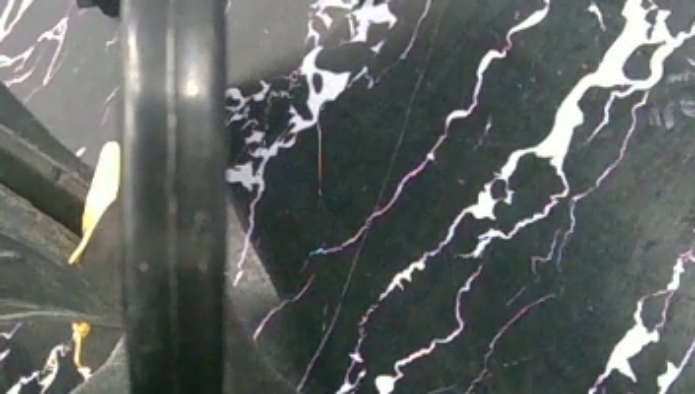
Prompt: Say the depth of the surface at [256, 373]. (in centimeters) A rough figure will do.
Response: Approximately 10 cm

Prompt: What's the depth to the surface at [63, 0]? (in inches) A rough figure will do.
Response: Approximately 19 in

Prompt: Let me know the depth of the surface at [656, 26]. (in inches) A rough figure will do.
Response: Approximately 11 in

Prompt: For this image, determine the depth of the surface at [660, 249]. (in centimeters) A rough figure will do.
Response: Approximately 27 cm

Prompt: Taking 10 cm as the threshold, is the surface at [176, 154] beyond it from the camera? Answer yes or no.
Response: No

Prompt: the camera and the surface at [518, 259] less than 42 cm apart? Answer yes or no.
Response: Yes

